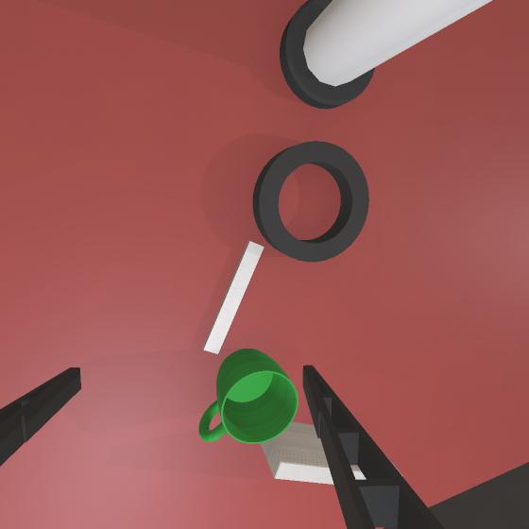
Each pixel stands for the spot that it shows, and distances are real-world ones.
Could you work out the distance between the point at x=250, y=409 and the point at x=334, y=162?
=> around 261 mm
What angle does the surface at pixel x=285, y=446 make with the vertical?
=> around 0 degrees
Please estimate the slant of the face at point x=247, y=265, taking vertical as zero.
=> around 90 degrees
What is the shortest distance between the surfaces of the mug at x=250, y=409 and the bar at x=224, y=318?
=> around 10 mm
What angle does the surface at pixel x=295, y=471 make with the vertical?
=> around 90 degrees
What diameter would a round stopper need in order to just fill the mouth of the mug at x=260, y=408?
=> around 68 mm
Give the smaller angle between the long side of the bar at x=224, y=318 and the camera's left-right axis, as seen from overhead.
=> around 66 degrees
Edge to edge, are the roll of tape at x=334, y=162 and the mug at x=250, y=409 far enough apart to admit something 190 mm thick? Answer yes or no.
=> no
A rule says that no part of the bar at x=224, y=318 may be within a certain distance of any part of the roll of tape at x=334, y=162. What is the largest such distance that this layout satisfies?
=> around 6 mm
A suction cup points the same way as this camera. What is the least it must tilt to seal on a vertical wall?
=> around 70 degrees
